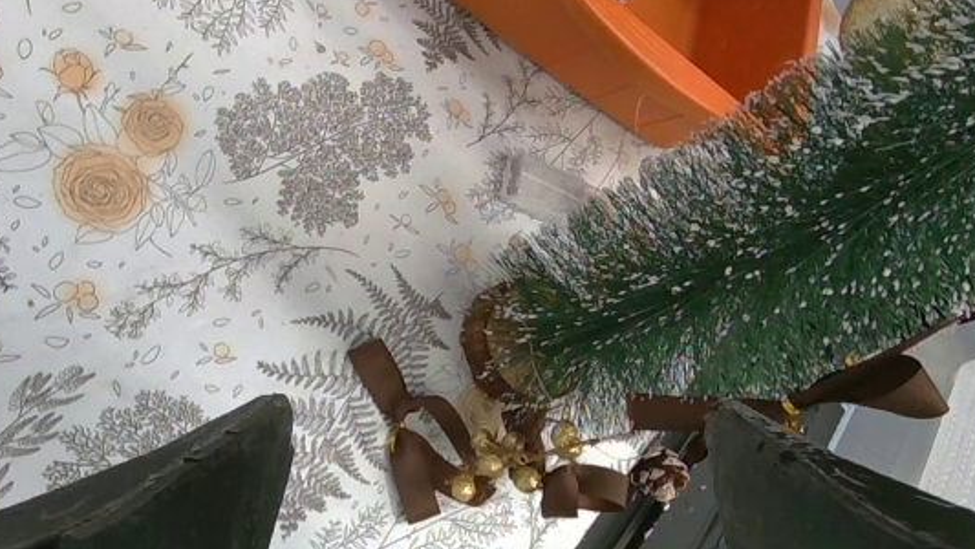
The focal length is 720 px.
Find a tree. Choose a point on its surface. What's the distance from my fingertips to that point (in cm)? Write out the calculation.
Where the fingertips would meet: pixel (494, 416), depth ≈ 14.9 cm
Tree: pixel (880, 189), depth ≈ 19.0 cm
Forward = object depth - fingertip depth = 19.0 - 14.9 = 4.1 cm
Right of the fingertips ≈ 10.3 cm
Down from the fingertips ≈ -5.5 cm
Distance = √(forward² + right² + down²) = √(4.1² + 10.3² + (-5.5)²) = 12.4 cm
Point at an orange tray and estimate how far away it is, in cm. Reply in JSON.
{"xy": [707, 32], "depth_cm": 58.6}
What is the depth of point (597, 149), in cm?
52.4
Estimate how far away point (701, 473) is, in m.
0.55
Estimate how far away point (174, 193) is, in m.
0.35
